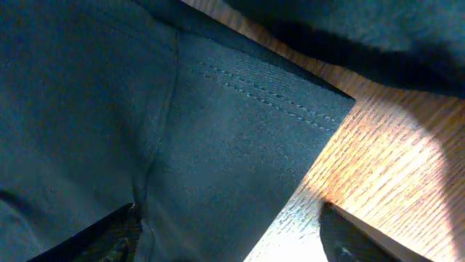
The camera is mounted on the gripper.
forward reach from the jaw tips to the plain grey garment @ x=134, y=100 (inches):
0.6
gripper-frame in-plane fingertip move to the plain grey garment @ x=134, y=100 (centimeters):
left by 3.7, up by 4.4
